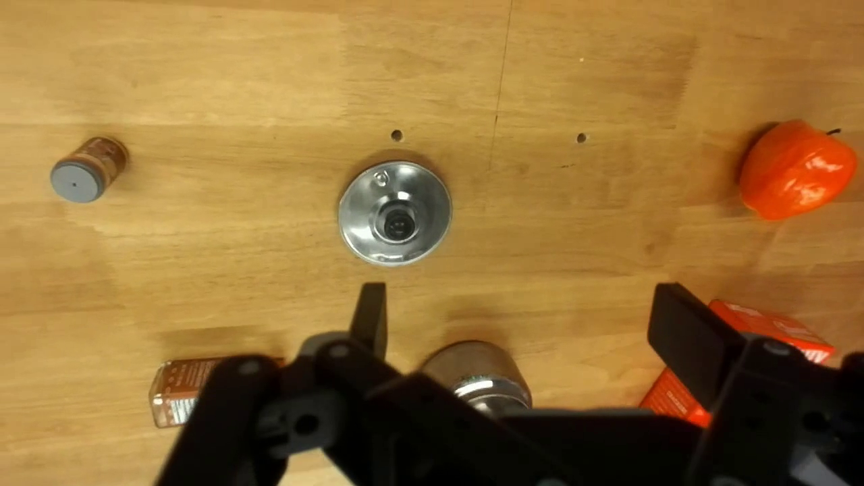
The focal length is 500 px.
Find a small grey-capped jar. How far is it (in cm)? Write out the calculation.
Location: (91, 169)
Edges: (75, 149), (105, 190)
Size in pixels = sqrt((105 - 75)^2 + (190 - 149)^2) = 51 px
True size ≈ 3.0 cm
Distance = focal length * true size / size in pixels = 500 * 3.0 / 51 = 29.4 cm
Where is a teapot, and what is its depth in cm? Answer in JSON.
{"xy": [480, 375], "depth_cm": 46.0}
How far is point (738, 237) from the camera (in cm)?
52.2
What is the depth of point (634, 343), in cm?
56.5
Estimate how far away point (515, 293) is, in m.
0.491
